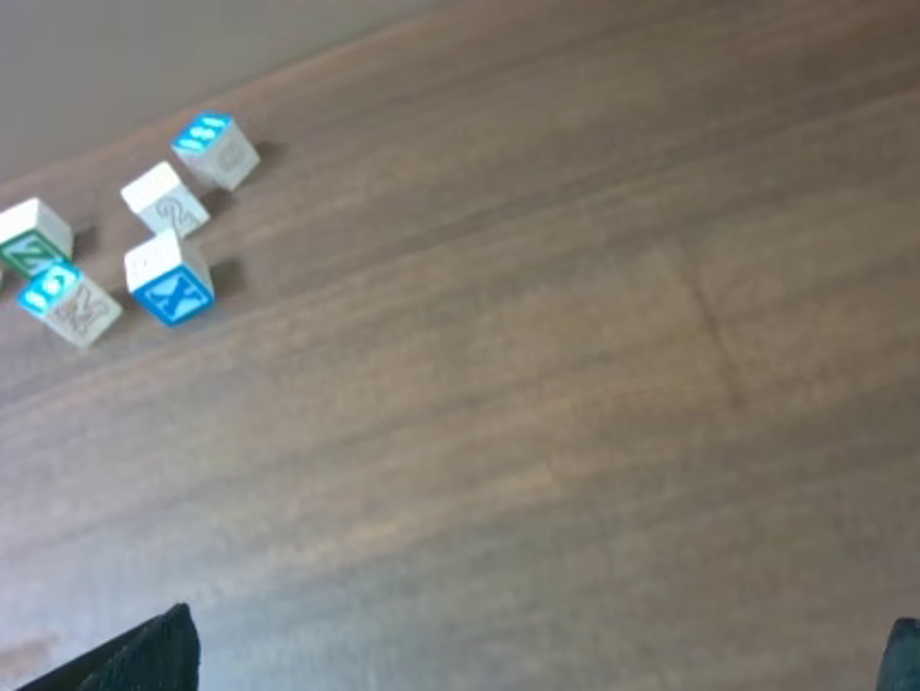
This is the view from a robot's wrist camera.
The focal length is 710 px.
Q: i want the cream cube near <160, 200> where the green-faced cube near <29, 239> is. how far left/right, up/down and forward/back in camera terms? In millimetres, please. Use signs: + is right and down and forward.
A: [-89, 17, 21]
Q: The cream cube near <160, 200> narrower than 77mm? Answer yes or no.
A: yes
